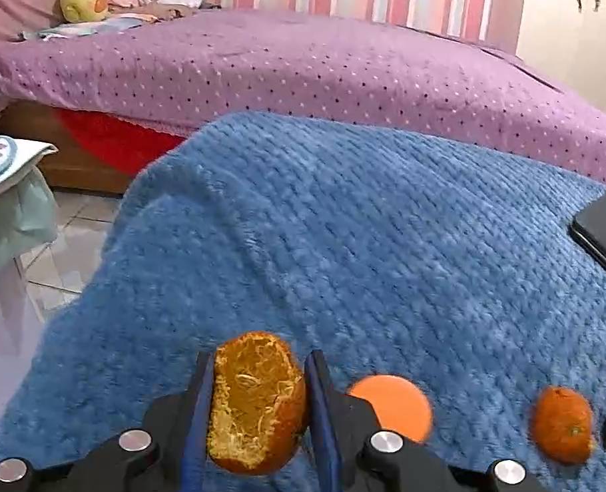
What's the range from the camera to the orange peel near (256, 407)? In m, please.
0.098
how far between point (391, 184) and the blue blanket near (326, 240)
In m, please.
0.098
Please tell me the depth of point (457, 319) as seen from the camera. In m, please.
0.217
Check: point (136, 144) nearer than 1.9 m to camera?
Yes.
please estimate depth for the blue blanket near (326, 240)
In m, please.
0.257
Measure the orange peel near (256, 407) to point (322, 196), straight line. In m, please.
0.214
